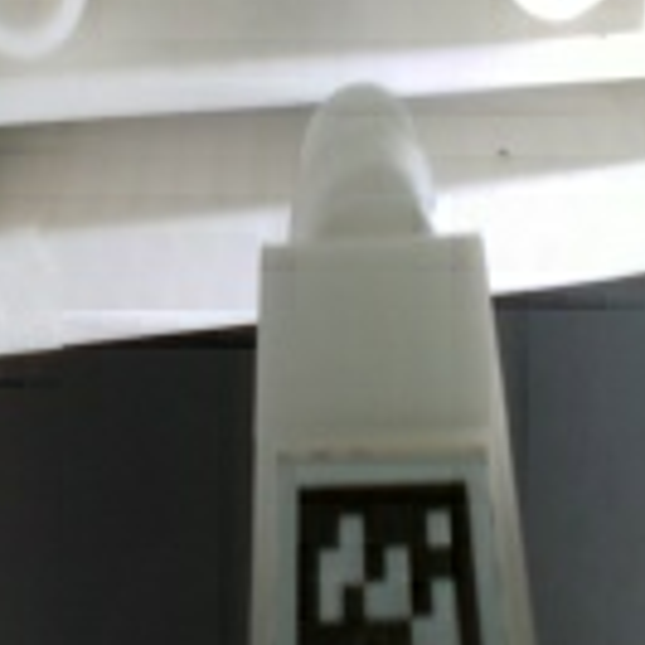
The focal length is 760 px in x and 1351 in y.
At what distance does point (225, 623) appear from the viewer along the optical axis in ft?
0.962

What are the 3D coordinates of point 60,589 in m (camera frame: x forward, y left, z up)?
(0.282, 0.095, -0.055)

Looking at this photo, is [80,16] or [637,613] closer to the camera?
[80,16]

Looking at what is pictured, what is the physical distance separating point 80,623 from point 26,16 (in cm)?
16.2

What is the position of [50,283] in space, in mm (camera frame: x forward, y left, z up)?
(192, 67, 5)

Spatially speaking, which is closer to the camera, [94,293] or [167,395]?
[94,293]

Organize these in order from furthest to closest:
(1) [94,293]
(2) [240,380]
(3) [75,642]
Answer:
1. (3) [75,642]
2. (2) [240,380]
3. (1) [94,293]

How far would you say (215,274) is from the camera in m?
0.192

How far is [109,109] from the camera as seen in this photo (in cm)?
17.5

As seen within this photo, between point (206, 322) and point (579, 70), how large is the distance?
0.319ft

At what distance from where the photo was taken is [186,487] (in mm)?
265

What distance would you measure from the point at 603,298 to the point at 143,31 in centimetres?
14.6

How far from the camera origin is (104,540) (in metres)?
0.273

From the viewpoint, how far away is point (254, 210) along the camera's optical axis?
0.612 ft

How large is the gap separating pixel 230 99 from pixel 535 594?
0.179 meters

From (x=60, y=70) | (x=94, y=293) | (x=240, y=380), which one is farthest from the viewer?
(x=240, y=380)

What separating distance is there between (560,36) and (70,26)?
0.351ft

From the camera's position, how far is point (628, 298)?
0.781ft

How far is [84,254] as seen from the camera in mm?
189

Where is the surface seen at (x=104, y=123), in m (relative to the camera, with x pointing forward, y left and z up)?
(0.197, 0.056, 0.028)

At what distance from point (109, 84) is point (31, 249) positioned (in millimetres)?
35

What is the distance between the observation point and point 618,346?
0.246 metres
